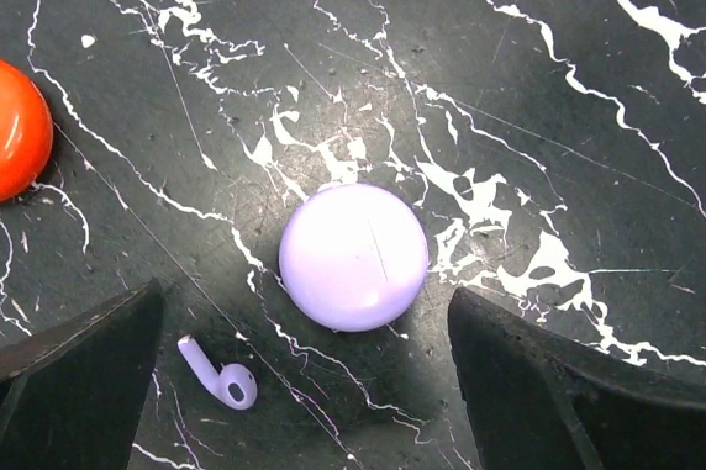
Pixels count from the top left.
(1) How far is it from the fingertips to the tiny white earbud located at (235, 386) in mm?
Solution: about 38 millimetres
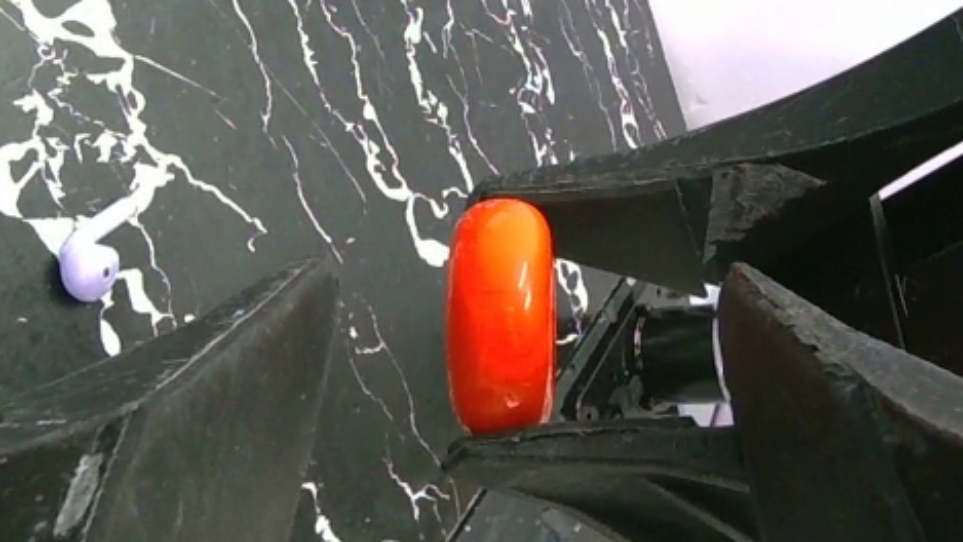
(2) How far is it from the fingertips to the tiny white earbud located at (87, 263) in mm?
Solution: about 137 millimetres
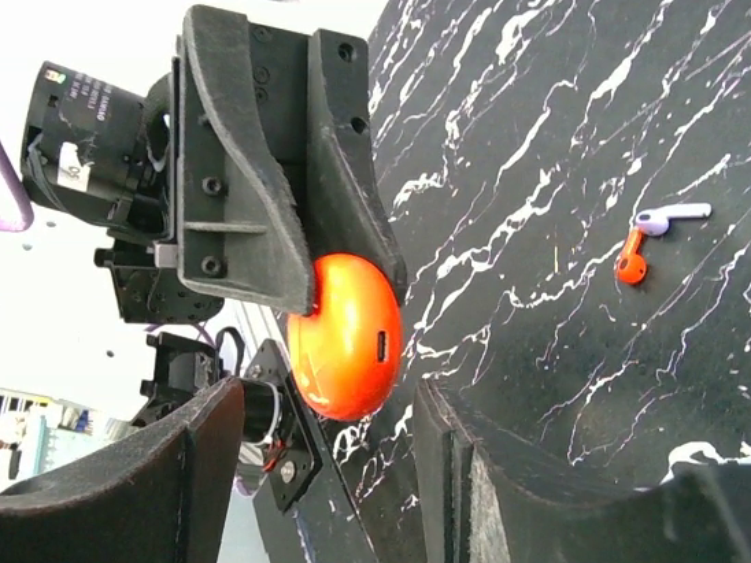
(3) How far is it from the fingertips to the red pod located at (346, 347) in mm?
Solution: about 13 millimetres
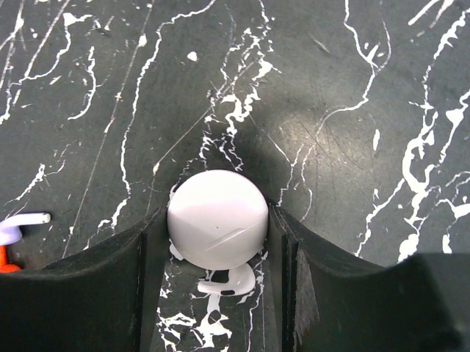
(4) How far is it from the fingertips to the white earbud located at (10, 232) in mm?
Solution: about 117 millimetres
